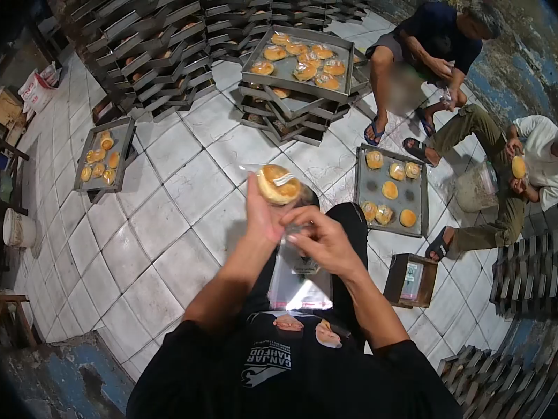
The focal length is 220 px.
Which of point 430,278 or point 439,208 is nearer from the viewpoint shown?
point 430,278

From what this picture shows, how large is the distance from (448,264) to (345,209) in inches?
38.11

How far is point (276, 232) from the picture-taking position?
378 mm

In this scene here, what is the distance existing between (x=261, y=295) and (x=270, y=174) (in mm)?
251

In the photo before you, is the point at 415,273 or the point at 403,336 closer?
the point at 403,336

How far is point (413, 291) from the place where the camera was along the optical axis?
86.3cm

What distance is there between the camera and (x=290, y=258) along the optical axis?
46.5cm

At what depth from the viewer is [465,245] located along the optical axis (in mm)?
802

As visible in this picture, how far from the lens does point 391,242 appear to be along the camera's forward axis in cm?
99.1

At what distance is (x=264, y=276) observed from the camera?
429 mm

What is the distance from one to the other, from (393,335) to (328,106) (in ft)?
2.894

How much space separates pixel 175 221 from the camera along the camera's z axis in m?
0.989

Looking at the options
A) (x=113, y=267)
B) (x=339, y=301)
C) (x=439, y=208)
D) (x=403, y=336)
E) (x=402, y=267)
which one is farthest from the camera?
(x=439, y=208)

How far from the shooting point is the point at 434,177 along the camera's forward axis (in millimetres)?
1120

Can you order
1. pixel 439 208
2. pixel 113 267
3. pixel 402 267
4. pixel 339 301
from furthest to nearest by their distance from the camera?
1. pixel 439 208
2. pixel 113 267
3. pixel 402 267
4. pixel 339 301

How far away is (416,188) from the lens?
3.505 ft

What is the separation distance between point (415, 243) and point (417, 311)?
0.393 metres

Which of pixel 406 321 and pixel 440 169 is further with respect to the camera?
pixel 440 169

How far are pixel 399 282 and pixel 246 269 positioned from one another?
791 millimetres

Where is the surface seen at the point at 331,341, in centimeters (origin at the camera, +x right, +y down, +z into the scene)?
(9.0, 23.3, 31.9)

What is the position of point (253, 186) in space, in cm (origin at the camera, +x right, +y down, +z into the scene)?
(-4.7, -4.3, 39.8)

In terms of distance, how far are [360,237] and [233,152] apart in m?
0.798

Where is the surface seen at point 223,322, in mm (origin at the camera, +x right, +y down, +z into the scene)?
(-100, 201, 335)
